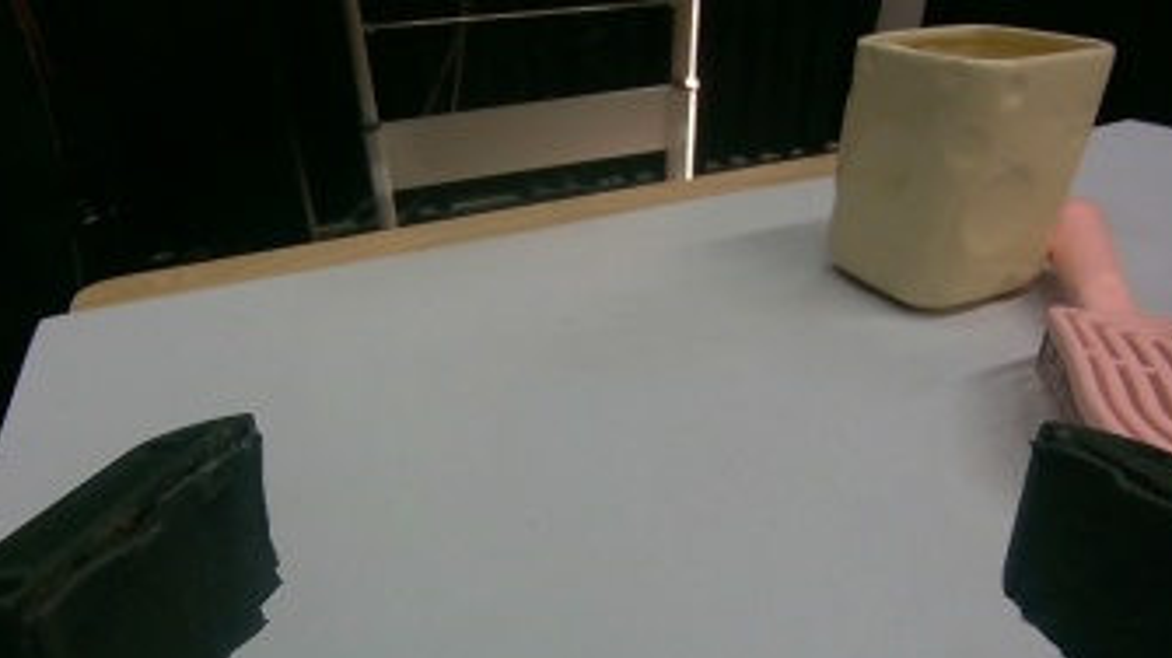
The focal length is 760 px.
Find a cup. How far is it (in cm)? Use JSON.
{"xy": [977, 96], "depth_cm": 29.6}
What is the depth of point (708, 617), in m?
0.21
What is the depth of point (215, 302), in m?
0.39
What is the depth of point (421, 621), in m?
0.21
